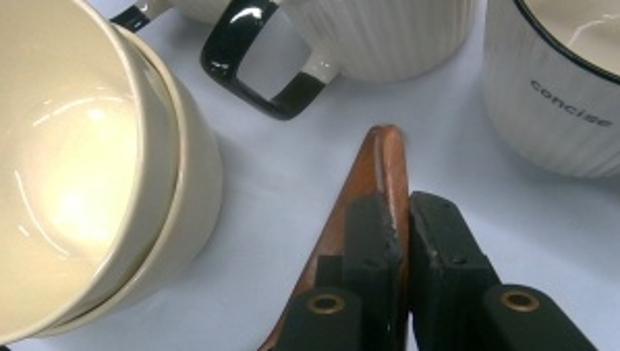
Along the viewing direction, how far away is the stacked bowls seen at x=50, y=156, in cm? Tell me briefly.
The stacked bowls seen at x=50, y=156 is at a depth of 20.6 cm.
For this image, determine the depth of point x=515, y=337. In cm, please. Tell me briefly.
In camera coordinates, point x=515, y=337 has a depth of 5.9 cm.
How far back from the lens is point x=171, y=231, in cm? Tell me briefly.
The z-distance from the camera to point x=171, y=231 is 15.8 cm.
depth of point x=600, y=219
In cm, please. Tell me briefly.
The camera sees point x=600, y=219 at a depth of 17.2 cm.
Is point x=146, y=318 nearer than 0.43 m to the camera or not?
yes
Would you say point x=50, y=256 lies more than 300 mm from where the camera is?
no
